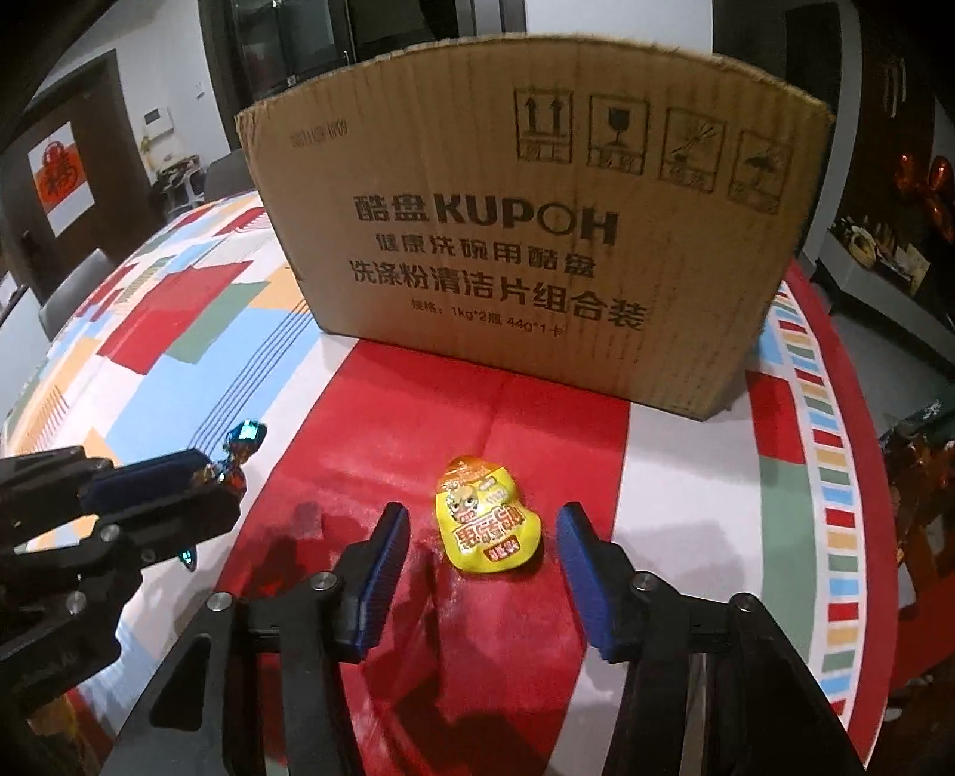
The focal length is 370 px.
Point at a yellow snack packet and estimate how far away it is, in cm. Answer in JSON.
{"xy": [487, 520], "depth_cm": 12.2}
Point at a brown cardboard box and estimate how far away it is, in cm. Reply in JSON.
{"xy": [538, 239], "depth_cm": 11.7}
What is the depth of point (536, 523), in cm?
12.3
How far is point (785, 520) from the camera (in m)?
0.121
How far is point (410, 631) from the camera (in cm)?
11.6
